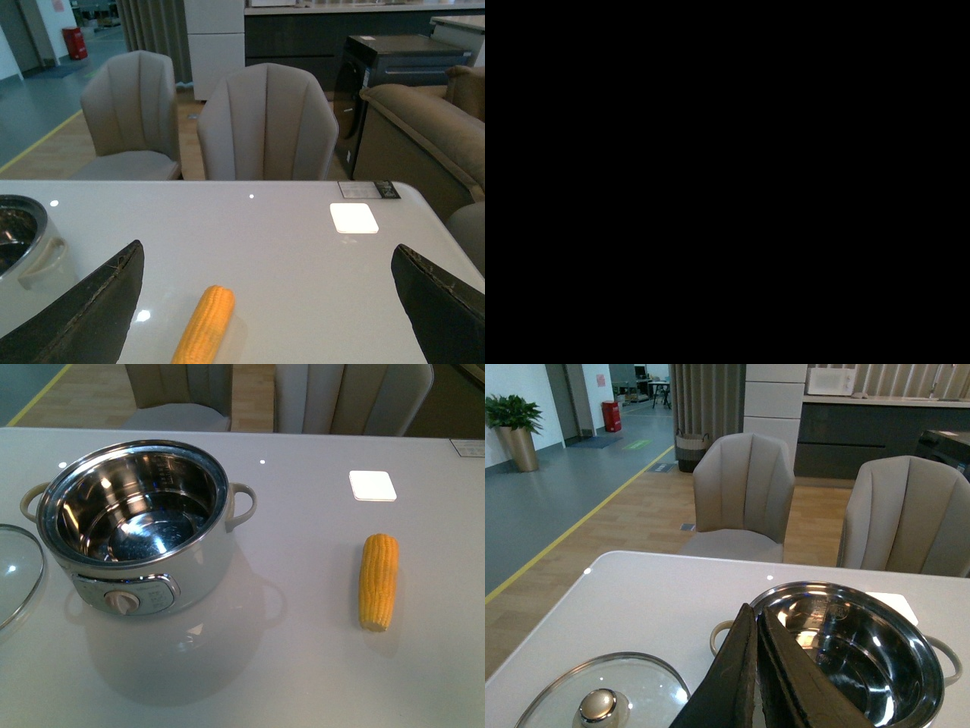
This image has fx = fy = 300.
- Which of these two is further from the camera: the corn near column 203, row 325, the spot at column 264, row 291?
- The spot at column 264, row 291.
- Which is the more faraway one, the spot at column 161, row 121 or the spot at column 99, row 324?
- The spot at column 161, row 121.
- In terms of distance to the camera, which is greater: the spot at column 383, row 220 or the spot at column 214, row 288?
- The spot at column 383, row 220.
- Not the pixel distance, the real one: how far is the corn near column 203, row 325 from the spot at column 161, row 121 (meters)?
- 1.065 metres.
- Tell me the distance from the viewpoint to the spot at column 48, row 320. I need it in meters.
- 0.065 metres.
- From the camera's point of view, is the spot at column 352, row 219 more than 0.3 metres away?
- Yes.
